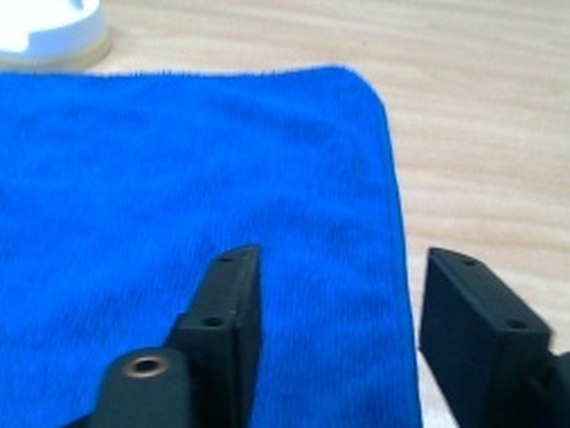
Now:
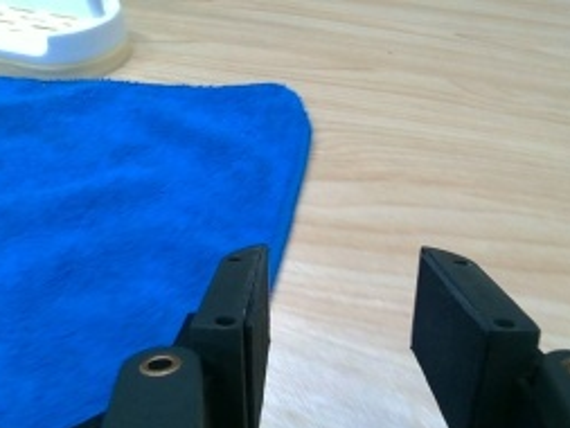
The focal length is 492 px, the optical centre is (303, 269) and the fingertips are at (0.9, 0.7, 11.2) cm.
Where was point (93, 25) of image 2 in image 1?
[73, 21]
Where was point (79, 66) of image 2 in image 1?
[62, 60]
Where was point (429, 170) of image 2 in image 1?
[400, 153]
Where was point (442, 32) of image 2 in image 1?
[415, 24]
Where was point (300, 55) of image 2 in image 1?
[277, 46]
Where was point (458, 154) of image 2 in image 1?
[428, 138]
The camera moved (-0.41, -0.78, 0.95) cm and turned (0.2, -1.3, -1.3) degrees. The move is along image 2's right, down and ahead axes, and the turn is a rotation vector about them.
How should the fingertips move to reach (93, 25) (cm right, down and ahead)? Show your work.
Same point in image 1: (73, 21)
Lens distortion: small
With the camera's turn undone = (73, 21) rotated by (-0.2, 1.3, 1.3) degrees = (92, 21)
Shift in y = 21 - 25 = -4 px, too small to triangulate
Estimated depth ≈ 25.8 cm
Right of the camera = (x - centre x) × depth / focal length = (93 - 303) × 25.8 / 492 = -11.0 cm
Down from the camera = (y - centre y) × depth / focal length = (25 - 269) × 25.8 / 492 = -12.8 cm
From the fingertips = (right, down, depth) - fingertips = (-11.0, -12.8, 25.8) - (0.9, 0.7, 11.2) = (-11.9, -13.5, 14.6) cm
Is that point where the fingertips would close? no
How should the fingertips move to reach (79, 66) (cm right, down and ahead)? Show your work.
Same point in image 1: (62, 60)
Lens distortion: small
With the camera's turn undone = (62, 60) rotated by (-0.2, 1.3, 1.3) degrees = (81, 59)
Shift in y = 59 - 66 = -7 px, too small to triangulate
Estimated depth ≈ 26.4 cm
Right of the camera = (x - centre x) × depth / focal length = (79 - 303) × 26.4 / 492 = -12.0 cm
Down from the camera = (y - centre y) × depth / focal length = (66 - 269) × 26.4 / 492 = -10.9 cm
From the fingertips = (right, down, depth) - fingertips = (-12.0, -10.9, 26.4) - (0.9, 0.7, 11.2) = (-12.9, -11.6, 15.2) cm
Is that point where the fingertips would close? no
